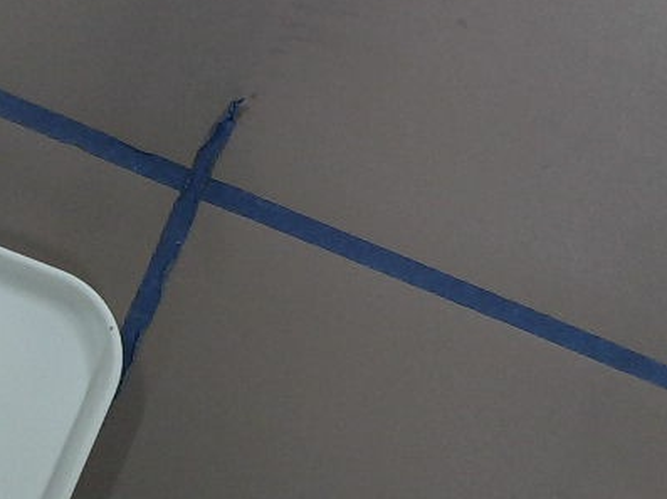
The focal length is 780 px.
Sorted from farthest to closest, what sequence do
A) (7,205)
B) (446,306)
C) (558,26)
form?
(558,26) → (446,306) → (7,205)

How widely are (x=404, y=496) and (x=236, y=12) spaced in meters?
0.209

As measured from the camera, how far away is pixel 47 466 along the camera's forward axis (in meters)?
0.284

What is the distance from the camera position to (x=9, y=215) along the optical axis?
297 millimetres

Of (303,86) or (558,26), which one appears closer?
(303,86)

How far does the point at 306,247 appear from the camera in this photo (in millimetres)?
317

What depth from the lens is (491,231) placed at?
33.2 cm

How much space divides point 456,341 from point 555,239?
0.206 feet

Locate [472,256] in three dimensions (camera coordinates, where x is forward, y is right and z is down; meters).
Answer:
(0.329, 0.059, 0.003)

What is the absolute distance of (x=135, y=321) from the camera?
11.85 inches

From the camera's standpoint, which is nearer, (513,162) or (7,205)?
(7,205)

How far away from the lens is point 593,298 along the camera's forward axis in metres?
0.337

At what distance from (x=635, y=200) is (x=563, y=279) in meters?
0.050

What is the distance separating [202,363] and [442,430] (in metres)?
0.101

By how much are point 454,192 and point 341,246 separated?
0.054 m

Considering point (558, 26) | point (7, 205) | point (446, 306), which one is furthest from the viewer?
point (558, 26)

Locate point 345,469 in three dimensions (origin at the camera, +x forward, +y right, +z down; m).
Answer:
(0.309, 0.005, 0.087)

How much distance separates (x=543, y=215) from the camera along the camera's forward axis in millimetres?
337

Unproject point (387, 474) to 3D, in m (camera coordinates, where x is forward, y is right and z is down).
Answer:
(0.311, 0.021, 0.090)

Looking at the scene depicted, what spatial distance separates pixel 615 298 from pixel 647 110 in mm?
87

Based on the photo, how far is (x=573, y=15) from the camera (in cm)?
35.2

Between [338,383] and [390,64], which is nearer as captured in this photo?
[338,383]

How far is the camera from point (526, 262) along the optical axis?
33.3 cm
